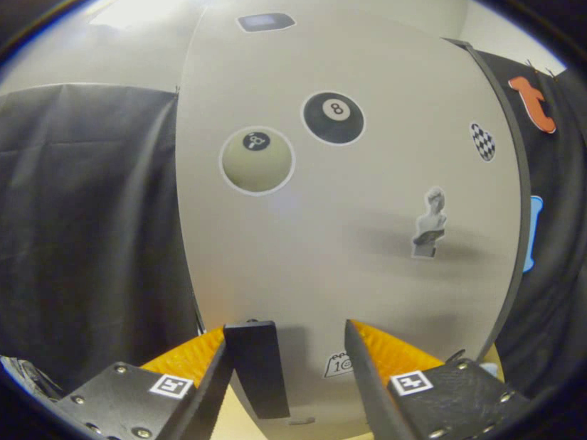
I'd like the distance from the camera to the spot at <345, 245>. Use inches. Tell me briefly. Estimated at 5.0in.
Could you estimate how far the cabinet door at <348, 219> is from the camera in inches? Answer in a sentence. I'd estimate 5.0in.
Tell me how far into the scene the spot at <278, 276> sits, measured from the camera. Use inches. Tell me briefly. Roughly 4.8in from the viewpoint.
Find the real distance, not the image one, between the spot at <397, 321> and the cabinet door at <348, 219>. Use inches. Tell me briefly. roughly 3.5in
Find the distance between the spot at <397, 321> and the camera. Use inches. Answer in a sentence. The depth is 5.2in.
